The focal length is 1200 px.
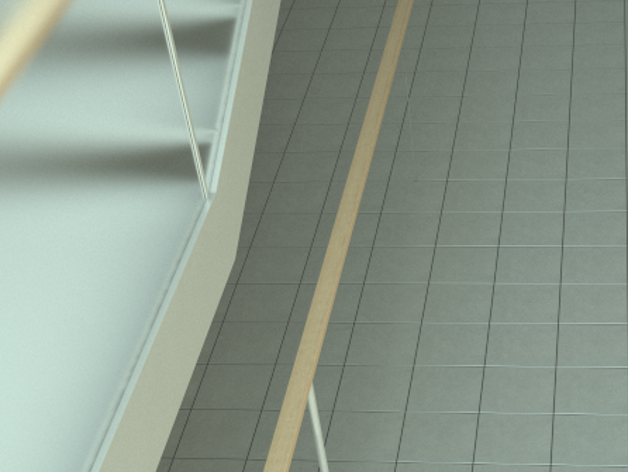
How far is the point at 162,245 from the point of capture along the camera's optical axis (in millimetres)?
3200

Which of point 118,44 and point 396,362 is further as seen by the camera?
point 396,362

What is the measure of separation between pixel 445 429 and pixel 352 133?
2699 millimetres

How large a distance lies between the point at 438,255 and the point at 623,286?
96 cm

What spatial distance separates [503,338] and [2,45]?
3.54m

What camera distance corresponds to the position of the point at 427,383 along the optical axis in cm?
536

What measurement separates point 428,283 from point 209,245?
104 inches

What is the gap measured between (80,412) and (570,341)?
3311mm

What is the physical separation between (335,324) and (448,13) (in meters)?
3.45

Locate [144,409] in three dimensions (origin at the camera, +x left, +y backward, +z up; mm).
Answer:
(413, -2947, -414)

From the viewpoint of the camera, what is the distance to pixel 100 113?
9.39 feet

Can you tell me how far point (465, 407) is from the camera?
5.19 meters

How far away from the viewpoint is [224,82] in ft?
12.5

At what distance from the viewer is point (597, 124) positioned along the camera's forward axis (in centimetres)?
714

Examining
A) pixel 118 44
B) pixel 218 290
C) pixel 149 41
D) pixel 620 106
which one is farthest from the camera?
pixel 620 106

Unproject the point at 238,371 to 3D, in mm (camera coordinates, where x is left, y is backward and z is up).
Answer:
(352, -5620, -614)

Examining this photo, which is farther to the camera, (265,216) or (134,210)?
(265,216)

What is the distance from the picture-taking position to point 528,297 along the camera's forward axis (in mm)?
5814

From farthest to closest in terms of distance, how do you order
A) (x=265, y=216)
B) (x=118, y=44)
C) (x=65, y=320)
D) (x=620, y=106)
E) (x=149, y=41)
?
(x=620, y=106) > (x=265, y=216) > (x=149, y=41) > (x=118, y=44) > (x=65, y=320)

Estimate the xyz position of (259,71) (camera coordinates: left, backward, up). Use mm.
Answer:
(163, -4135, 497)

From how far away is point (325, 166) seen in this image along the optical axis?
7.10 m

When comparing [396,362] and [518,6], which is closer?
[396,362]

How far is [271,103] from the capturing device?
7826 millimetres
